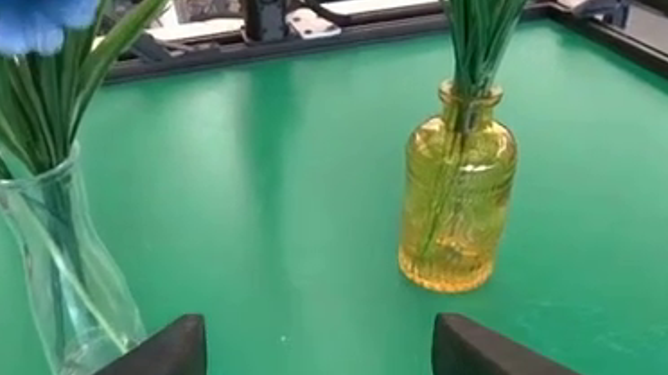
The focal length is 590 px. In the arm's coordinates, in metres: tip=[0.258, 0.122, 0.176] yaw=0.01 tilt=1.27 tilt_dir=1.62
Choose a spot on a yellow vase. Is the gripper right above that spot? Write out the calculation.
Yellow vase: at (455, 194)
Where the gripper would land: below the image
Error right in the image ≈ 0.080 m
Error up in the image ≈ 0.212 m
Image right, in the arm's axes = (cos(yaw), sin(yaw)) = (cos(0.01), sin(0.01)) = (1.000, 0.010)
Image up, in the arm's axes = (-sin(yaw), cos(yaw)) = (-0.010, 1.000)
Move = error right × image right + error up × image up = 0.080 × (1.000, 0.010) + 0.212 × (-0.010, 1.000) = (0.078, 0.213) m
Goal = tip + move = (0.258, 0.122) + (0.078, 0.213) = (0.336, 0.335) m
Distance to move = √(0.078² + 0.213²) = 0.227 m
Lined up (within 0.02 m)? 0.227 ≥ 0.02, so no
